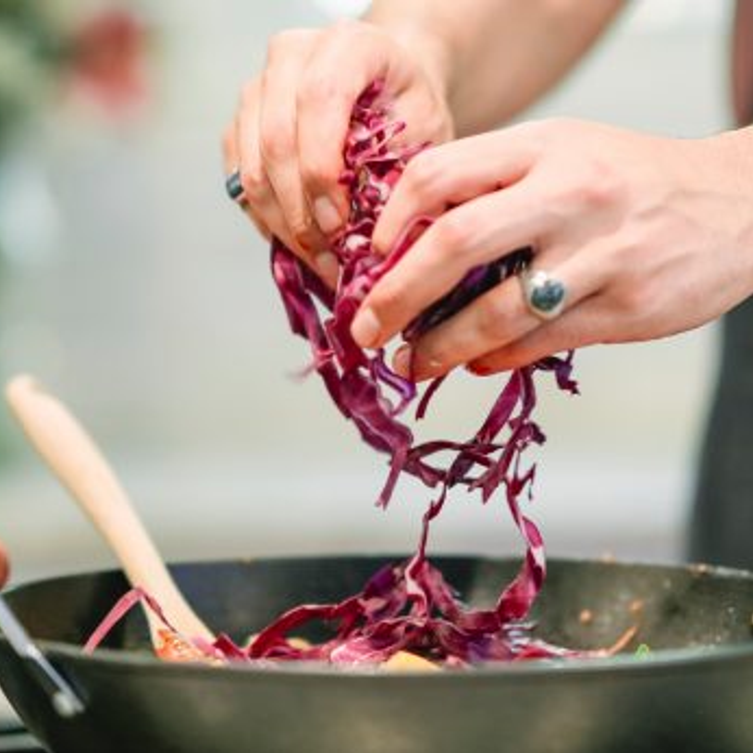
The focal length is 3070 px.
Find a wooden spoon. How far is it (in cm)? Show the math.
Position in the image: (105, 510)
Edge pixels: (18, 375), (201, 656)
Size in the image = √((201 - 18)² + (656 - 375)²) = 335 px
Physical size ≈ 14.0 cm
Depth = focal length × physical size / size in the image = 3070 × 14.0 / 335 = 128.3 cm
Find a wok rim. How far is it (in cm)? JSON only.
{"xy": [471, 671], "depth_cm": 98.6}
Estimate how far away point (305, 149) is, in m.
1.200
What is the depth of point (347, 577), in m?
1.247
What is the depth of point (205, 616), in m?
1.260
